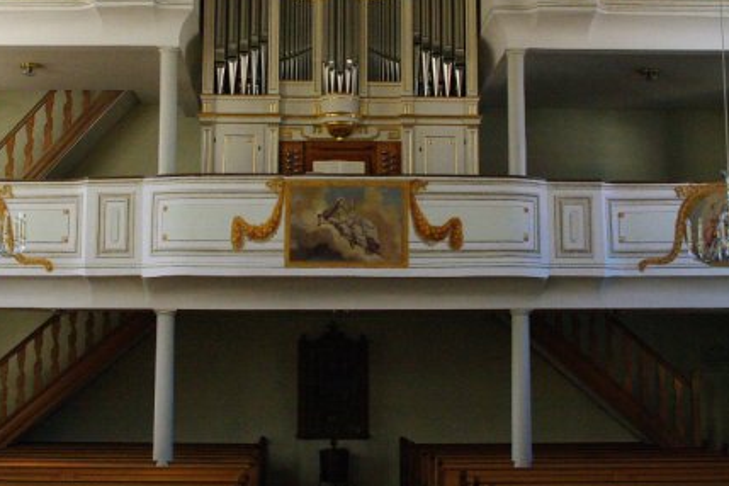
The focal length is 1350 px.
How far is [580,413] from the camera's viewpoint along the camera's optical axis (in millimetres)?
21073

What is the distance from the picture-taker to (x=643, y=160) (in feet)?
71.0

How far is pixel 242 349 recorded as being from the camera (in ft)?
68.4

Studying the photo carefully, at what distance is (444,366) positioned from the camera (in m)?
20.9

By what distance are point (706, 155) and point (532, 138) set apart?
2738 mm

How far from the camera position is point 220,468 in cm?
1397

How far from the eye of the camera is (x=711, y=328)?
21080mm

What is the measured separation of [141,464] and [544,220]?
5.37 meters

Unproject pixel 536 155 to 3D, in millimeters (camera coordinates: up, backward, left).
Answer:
(1410, -21571, -2746)

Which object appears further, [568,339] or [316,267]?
[568,339]

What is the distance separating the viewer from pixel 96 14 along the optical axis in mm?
16260

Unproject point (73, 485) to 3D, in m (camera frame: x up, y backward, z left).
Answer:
(-2.21, -12.45, 2.67)

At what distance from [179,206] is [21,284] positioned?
2236 millimetres

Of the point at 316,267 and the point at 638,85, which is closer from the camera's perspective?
the point at 316,267

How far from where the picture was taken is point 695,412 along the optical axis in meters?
19.1

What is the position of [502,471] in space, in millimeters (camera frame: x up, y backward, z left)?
(-2308, -13879, -1393)

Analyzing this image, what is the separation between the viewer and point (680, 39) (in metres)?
16.7

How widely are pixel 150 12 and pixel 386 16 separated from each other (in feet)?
10.2

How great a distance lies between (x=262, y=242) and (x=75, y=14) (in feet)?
12.3

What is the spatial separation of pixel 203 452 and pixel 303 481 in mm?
3179

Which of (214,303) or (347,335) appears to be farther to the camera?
(347,335)
